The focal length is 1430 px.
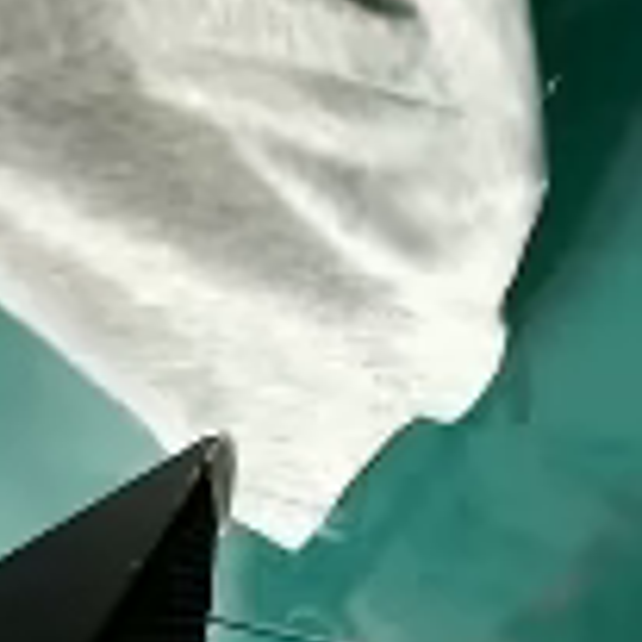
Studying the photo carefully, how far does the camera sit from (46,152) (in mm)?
297

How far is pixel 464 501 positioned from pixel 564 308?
3.35 inches

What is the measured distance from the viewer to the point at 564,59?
0.871ft

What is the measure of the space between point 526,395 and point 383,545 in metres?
0.09

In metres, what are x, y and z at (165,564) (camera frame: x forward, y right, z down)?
(0.143, -0.015, 0.024)

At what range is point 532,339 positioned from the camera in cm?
32.3

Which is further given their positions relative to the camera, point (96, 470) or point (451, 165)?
point (96, 470)

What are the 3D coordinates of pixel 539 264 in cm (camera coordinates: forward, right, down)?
(30.5, 4.7, -1.2)

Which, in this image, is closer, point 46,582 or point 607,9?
point 46,582

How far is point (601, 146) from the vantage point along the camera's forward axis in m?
0.28

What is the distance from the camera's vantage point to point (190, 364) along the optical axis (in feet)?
1.08

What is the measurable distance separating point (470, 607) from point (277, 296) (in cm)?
15.2

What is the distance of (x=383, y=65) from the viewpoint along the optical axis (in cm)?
26.5

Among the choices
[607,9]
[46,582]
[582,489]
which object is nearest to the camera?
[46,582]

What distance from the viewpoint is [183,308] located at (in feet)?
1.03

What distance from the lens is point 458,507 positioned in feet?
1.25

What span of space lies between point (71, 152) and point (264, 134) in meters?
0.04

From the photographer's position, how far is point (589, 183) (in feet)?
0.93

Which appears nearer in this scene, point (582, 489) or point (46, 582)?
point (46, 582)

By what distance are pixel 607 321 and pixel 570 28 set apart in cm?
7.5

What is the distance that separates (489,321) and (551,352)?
0.117ft

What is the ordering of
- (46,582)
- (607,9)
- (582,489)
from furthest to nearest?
(582,489), (607,9), (46,582)

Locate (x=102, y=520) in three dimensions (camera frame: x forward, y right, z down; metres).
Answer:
(0.142, -0.021, 0.020)
